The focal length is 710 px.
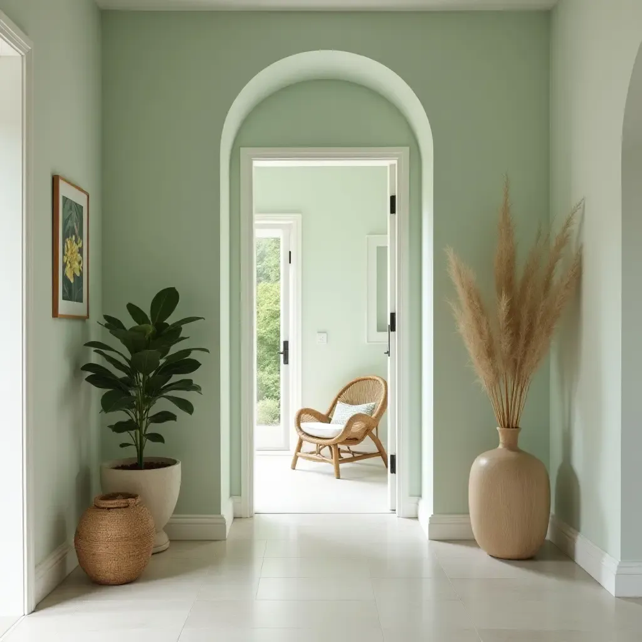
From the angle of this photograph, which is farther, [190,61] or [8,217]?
[190,61]

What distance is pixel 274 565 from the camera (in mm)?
3289

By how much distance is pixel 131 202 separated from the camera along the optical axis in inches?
147

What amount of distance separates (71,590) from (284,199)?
3904mm

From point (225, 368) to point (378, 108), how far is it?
1724 mm

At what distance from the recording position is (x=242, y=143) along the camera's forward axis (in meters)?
4.06

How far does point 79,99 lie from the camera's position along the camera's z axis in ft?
11.1

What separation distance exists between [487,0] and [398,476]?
8.58ft

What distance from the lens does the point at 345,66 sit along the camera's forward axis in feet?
12.7

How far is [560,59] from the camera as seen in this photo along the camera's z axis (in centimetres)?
358

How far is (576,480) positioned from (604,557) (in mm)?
427

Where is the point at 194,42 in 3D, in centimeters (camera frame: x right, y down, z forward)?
(-67, -147, 373)

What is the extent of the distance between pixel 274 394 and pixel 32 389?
3572mm

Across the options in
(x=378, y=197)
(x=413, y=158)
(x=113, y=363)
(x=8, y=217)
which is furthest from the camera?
(x=378, y=197)

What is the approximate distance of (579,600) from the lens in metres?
2.86

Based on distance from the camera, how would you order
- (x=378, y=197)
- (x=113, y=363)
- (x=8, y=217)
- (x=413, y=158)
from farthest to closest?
(x=378, y=197) > (x=413, y=158) > (x=113, y=363) > (x=8, y=217)

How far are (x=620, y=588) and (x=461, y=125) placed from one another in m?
2.33

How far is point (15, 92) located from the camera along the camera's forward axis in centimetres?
269

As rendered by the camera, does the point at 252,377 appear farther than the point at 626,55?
Yes

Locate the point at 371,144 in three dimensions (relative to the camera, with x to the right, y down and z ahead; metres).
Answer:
(0.29, -1.01, 4.06)

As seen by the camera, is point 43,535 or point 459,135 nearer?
point 43,535

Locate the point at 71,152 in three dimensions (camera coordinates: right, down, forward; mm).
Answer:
(-1147, -776, 3246)

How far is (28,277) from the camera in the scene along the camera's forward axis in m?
2.72
